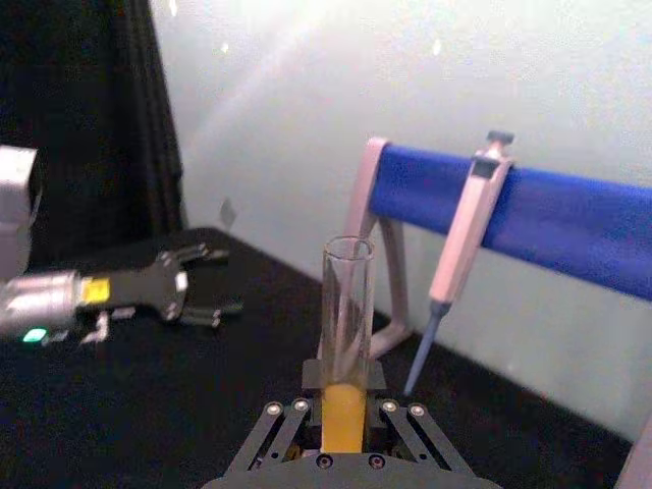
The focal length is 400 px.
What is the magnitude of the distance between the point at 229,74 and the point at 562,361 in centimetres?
68.4

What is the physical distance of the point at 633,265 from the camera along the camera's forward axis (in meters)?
0.253

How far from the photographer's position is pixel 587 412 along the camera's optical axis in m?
0.425

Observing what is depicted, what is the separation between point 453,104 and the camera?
442 mm

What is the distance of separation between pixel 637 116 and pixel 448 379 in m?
0.323

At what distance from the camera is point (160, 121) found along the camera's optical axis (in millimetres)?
923

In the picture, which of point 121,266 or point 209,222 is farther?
point 209,222

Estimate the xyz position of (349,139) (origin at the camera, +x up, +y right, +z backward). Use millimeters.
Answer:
(150, 37, -568)

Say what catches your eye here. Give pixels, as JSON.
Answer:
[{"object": "tube", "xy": [346, 306]}]

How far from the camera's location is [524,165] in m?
0.405

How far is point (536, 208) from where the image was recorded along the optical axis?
295mm

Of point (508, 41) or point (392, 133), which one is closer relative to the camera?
point (508, 41)

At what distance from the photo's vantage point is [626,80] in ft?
1.077

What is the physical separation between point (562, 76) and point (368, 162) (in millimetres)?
190

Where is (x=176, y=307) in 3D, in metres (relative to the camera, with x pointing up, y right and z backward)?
(-0.060, -0.141, -0.384)

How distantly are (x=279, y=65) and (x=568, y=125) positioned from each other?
43.3 cm

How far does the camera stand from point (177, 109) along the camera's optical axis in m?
0.907

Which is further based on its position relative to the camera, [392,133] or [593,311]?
[392,133]
